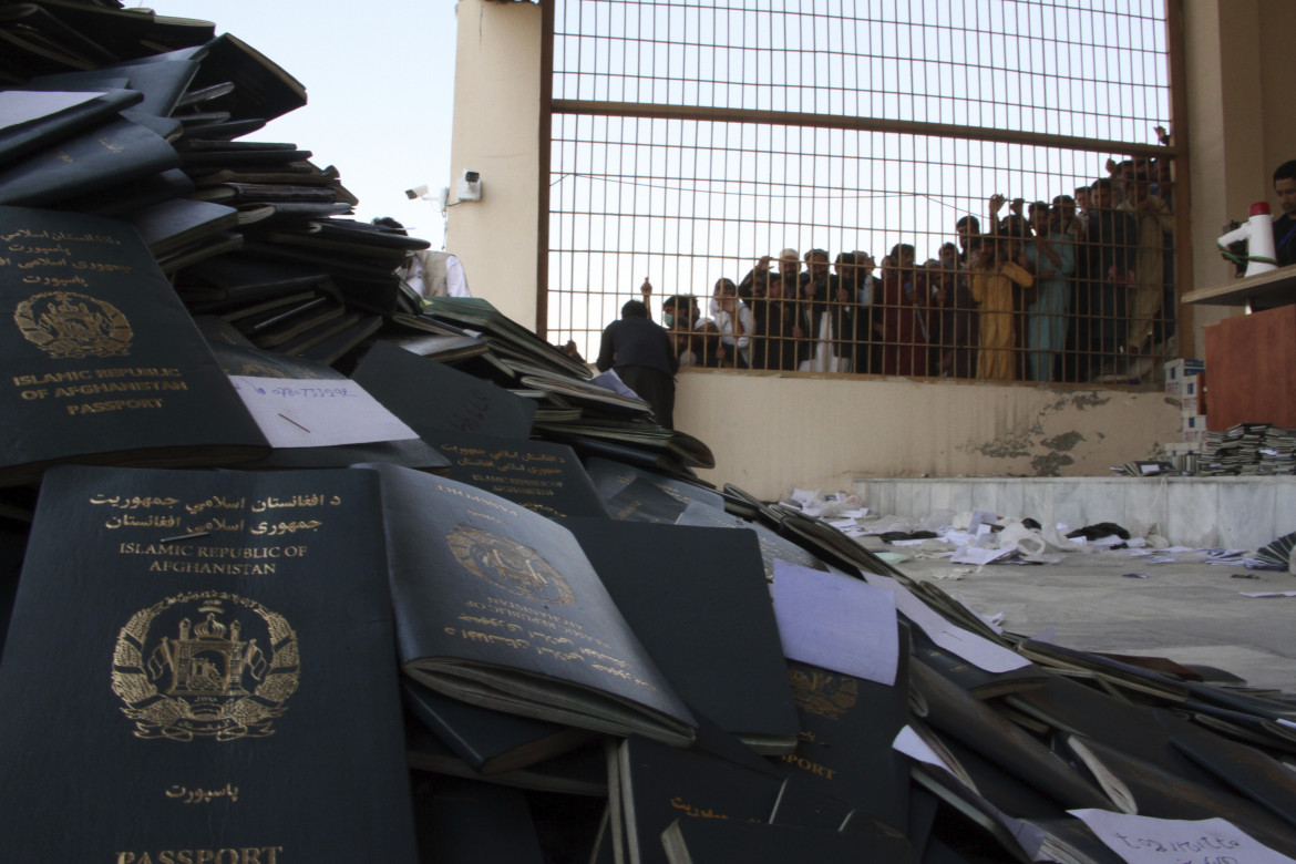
Can you tell me whether the handwritten note on paper at pixel 318,412 or the afghan passport at pixel 516,613 is closer to the camera? -> The afghan passport is nearer the lens.
I need the actual distance from the afghan passport at pixel 516,613 to the gold national emblem on passport at pixel 205,667, not the on-screen one. Give it in cm. -> My estimate is 8.3 centimeters.
closer one? the surface at 396,693 / the surface at 728,608 -> The surface at 396,693 sits closer.
